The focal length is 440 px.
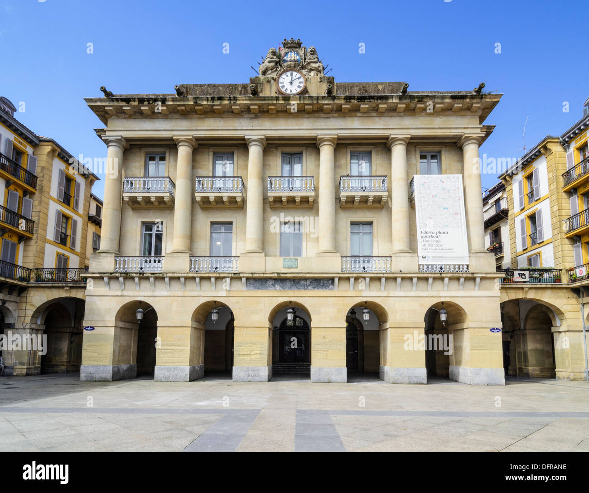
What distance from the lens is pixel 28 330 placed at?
90.7ft

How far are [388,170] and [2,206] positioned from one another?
937 inches

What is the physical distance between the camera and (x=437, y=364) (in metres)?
27.5

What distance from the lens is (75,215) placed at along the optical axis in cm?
3562

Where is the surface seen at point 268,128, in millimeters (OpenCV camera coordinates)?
(-1495, -6891, 25812)

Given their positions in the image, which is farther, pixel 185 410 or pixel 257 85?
pixel 257 85

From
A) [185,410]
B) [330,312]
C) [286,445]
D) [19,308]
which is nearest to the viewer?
[286,445]

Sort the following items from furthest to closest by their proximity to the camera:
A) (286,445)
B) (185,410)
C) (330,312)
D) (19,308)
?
(19,308), (330,312), (185,410), (286,445)

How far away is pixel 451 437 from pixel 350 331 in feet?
66.5

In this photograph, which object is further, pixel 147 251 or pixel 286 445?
pixel 147 251

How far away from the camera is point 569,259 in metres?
28.0

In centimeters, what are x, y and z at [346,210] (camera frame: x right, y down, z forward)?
(310, -216, 2617)

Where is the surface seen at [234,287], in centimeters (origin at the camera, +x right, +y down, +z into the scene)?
(-324, 222, 2367)

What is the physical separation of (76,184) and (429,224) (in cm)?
2770

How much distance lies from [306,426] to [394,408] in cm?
435

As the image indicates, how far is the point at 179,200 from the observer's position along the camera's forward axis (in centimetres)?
2511

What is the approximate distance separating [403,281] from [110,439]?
17.5 m

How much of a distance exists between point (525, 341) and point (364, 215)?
571 inches

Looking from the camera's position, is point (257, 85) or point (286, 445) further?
point (257, 85)

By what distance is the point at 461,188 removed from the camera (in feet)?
81.7

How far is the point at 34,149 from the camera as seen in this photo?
31188 mm

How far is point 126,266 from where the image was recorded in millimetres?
24781

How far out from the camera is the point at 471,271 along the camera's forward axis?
23.8 metres
